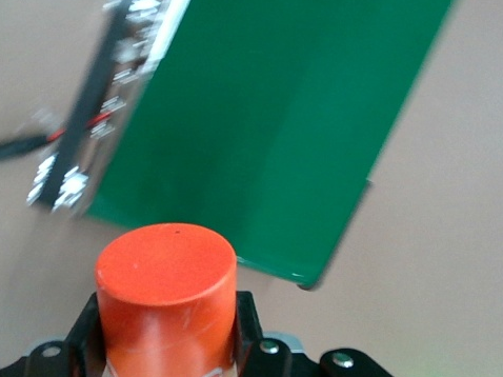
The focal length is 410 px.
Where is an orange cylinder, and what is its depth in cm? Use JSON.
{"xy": [165, 276], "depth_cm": 12.7}
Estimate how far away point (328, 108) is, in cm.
22.9
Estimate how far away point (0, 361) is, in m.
0.278
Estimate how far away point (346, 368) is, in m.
0.103
